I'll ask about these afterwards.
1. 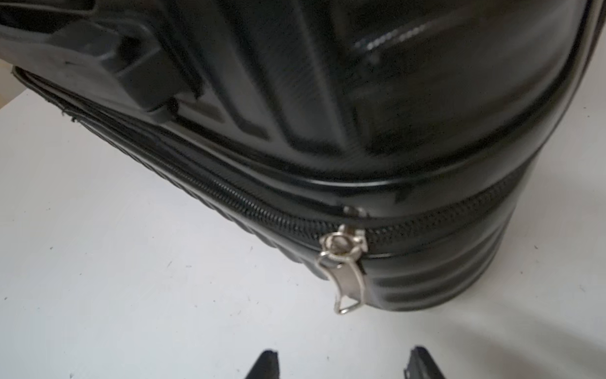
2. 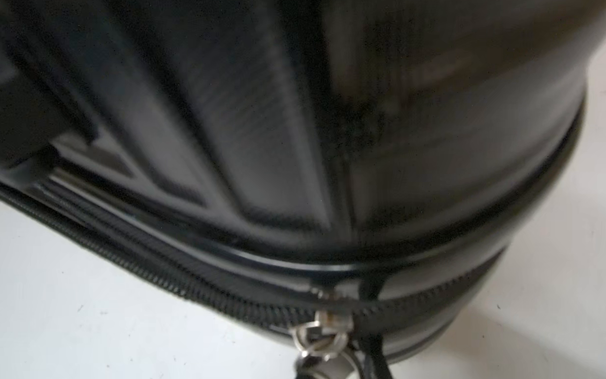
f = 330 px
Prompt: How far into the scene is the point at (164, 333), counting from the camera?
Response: 0.199 m

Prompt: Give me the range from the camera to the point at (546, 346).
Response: 0.152 m

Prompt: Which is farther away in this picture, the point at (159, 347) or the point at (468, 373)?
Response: the point at (159, 347)

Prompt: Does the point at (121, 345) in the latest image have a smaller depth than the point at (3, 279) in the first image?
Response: yes

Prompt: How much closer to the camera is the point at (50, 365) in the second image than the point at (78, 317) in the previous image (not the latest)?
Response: 0.056 m

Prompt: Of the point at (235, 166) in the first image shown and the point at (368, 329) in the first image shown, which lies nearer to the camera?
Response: the point at (235, 166) in the first image shown

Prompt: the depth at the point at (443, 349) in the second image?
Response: 0.162 m

